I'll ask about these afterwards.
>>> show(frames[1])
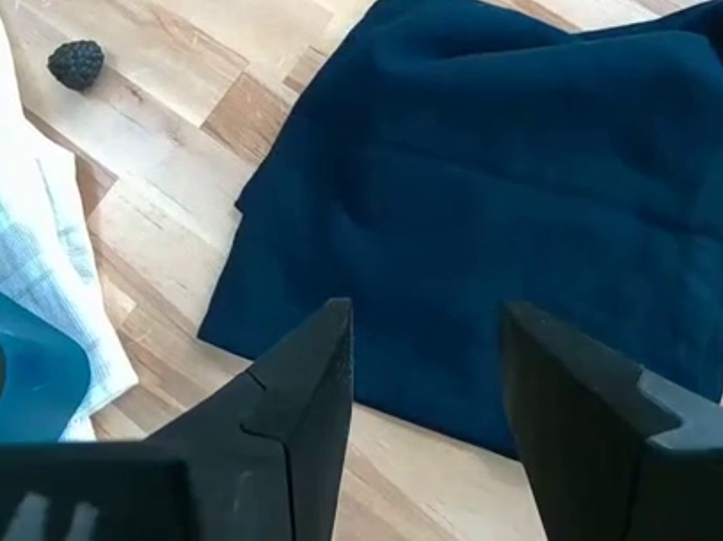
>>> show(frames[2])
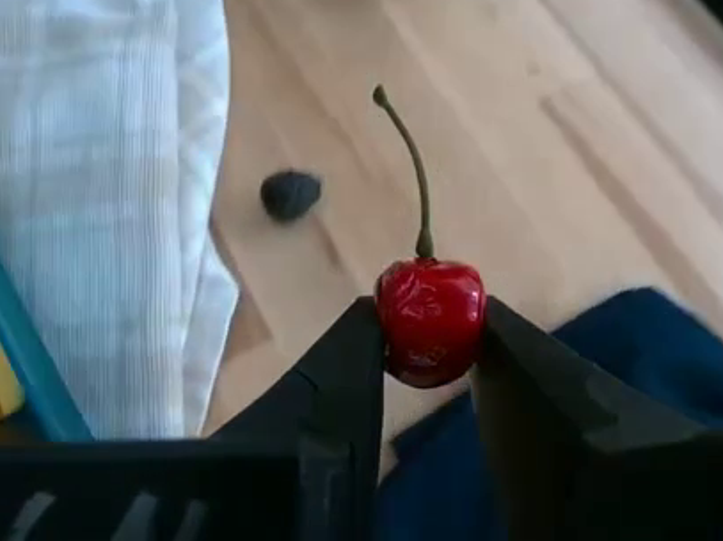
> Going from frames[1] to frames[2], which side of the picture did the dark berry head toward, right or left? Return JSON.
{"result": "right"}
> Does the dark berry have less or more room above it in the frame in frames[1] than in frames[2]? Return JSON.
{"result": "less"}
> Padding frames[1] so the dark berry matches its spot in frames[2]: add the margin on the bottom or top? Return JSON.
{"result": "top"}
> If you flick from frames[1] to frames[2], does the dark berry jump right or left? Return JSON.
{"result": "right"}
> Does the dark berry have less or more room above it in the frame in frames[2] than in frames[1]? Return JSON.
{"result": "more"}
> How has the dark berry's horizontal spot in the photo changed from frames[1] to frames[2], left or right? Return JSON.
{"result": "right"}
